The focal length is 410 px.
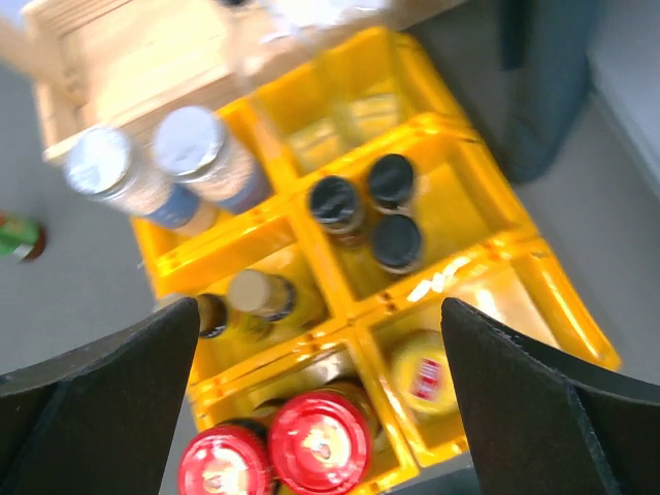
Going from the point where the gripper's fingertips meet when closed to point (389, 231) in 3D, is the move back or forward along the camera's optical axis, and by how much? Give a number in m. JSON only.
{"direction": "forward", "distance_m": 0.152}

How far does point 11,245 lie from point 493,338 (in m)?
0.537

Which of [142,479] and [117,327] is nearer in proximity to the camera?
[142,479]

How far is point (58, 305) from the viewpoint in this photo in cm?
47.5

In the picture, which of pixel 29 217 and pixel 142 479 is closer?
pixel 142 479

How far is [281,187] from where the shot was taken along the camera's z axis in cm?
36.1

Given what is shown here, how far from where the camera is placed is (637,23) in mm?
378

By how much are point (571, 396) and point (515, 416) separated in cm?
2.4

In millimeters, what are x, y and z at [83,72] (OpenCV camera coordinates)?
(-332, -240, 537)

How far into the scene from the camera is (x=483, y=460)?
0.109 metres

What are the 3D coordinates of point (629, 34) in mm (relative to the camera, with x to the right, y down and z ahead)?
(292, -211, 390)

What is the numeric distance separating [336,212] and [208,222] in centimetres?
19.0

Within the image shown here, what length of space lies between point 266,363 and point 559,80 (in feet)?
0.985

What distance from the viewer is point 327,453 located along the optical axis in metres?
0.249

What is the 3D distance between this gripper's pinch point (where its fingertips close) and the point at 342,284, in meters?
0.183

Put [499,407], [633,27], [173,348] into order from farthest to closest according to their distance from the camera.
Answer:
[633,27]
[173,348]
[499,407]

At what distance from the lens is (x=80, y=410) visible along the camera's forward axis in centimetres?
7.6

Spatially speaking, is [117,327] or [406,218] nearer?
[406,218]

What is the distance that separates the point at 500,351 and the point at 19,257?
559 mm

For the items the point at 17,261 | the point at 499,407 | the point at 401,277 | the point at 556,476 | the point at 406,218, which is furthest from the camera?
the point at 17,261

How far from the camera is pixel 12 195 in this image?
1.716 ft

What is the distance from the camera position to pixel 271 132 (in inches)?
14.83

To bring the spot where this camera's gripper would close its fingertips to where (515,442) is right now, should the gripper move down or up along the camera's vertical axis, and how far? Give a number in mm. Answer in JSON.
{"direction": "down", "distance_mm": 23}

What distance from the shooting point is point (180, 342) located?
127 millimetres

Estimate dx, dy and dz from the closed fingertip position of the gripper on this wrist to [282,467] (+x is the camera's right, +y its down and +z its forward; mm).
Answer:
(-26, 117, 104)

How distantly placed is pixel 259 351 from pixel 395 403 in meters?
0.161

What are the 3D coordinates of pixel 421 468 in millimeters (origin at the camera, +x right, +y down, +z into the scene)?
(84, 200, 369)
